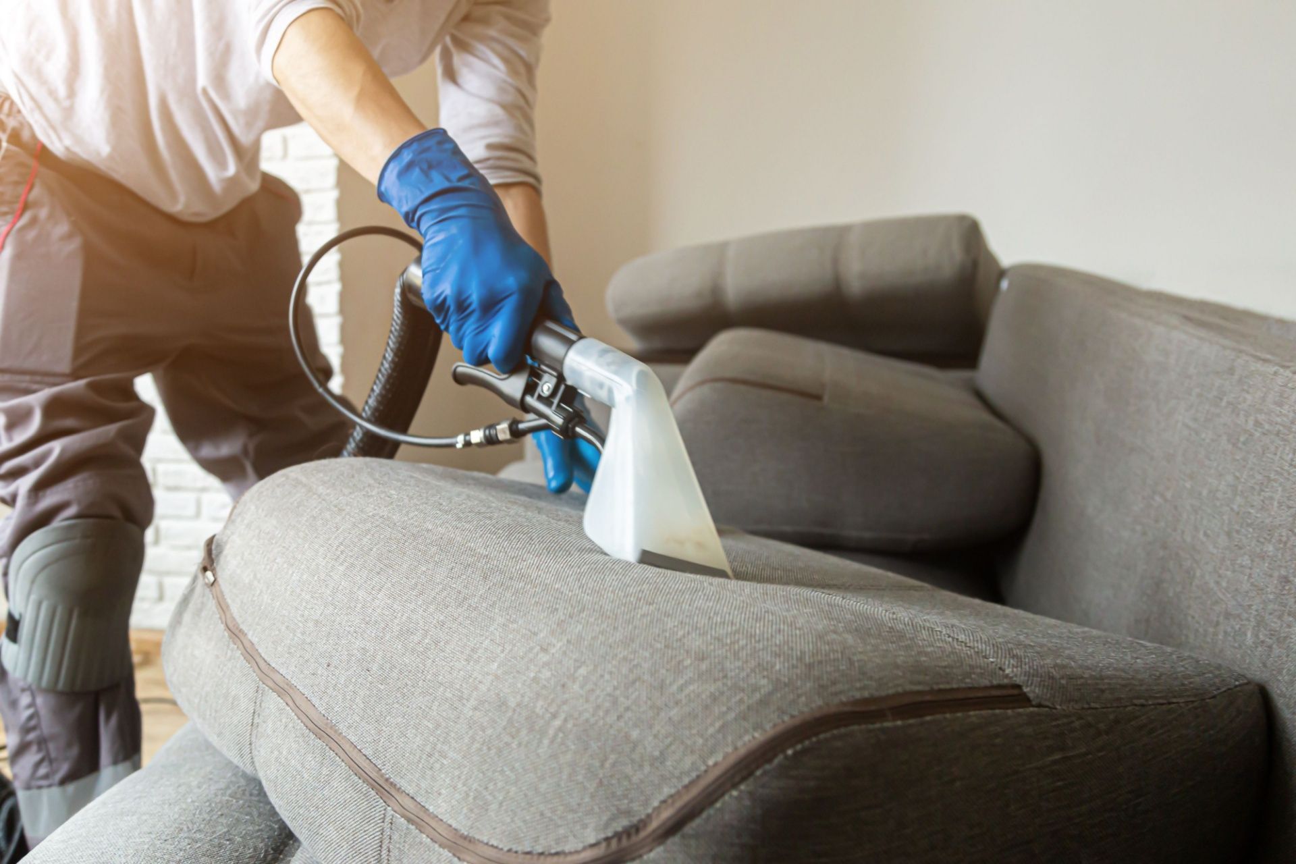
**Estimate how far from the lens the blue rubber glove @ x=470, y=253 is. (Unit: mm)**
859 mm

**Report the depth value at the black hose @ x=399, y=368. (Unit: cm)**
110.6 cm

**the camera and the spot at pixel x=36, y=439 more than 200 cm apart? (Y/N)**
N

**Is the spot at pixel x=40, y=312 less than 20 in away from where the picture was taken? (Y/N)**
N

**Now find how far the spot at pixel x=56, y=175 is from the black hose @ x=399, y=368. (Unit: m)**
0.383 m

